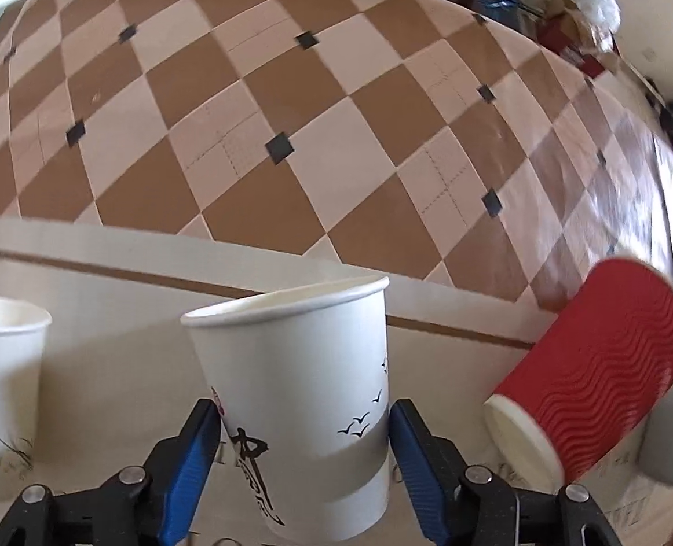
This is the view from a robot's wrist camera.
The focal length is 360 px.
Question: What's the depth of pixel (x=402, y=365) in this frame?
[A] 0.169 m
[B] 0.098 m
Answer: [A] 0.169 m

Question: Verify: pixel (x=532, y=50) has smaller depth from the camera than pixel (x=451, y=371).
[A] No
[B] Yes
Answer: [A] No

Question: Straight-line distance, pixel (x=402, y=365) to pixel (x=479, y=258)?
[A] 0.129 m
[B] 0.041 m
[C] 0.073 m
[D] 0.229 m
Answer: [C] 0.073 m

